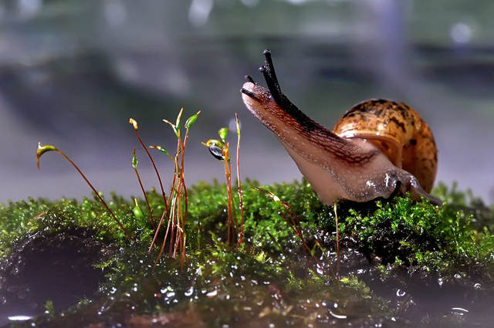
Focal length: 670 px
The distance between the lens and the plant stem at (96, 194) is 9 cm.
Measured from the camera, the point at (421, 167) is 10 cm away.
Measured in 3D, the distance from the point at (106, 254) to the plant stem at (96, 194) is 1 cm.
